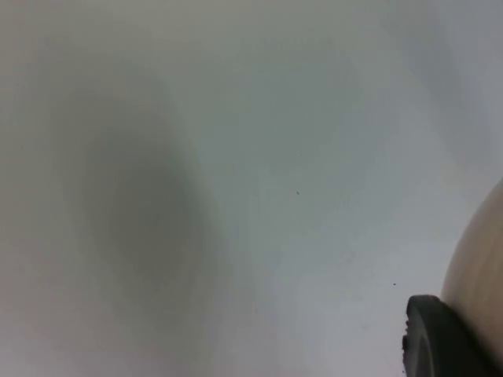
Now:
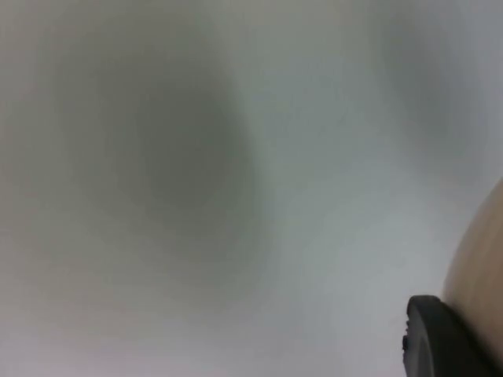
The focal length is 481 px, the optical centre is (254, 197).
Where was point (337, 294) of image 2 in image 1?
[304, 359]
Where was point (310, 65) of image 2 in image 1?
[259, 149]
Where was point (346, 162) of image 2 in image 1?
[301, 233]
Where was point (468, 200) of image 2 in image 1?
[423, 255]
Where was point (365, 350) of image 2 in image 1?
out of view
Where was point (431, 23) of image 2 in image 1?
[369, 99]
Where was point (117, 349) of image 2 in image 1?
out of view
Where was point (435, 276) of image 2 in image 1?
[399, 331]
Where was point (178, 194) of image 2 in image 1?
[142, 280]
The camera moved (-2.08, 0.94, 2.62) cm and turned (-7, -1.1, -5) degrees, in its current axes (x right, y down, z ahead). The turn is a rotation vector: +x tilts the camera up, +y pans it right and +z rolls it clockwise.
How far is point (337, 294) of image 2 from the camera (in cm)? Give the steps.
Match in image 1: (304, 359)
Lens distortion: small
Without the rotation = (304, 359) rotated by (7, 1.1, 5) degrees = (300, 300)
Shift in x = 300 - 337 = -37 px
Pixels from centre = 300 - 254 = 46 px
Depth = (focal length · move right - pixels from centre · move ahead) / shift = (481 · (-2.08) - 46 · 2.62) / (-37) = (-1000.48 - 120.52) / (-37) = -1121 / (-37) = 30.3 cm
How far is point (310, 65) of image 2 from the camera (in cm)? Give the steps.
Match in image 1: (259, 149)
Lens distortion: small
Without the rotation = (259, 149) rotated by (7, 1.1, 5) degrees = (275, 90)
Shift in x = 275 - 310 = -35 px
Pixels from centre = 275 - 254 = 21 px
Depth = (focal length · move right - pixels from centre · move ahead) / shift = (481 · (-2.08) - 21 · 2.62) / (-35) = (-1000.48 - 55.02) / (-35) = -1055.5 / (-35) = 30.2 cm
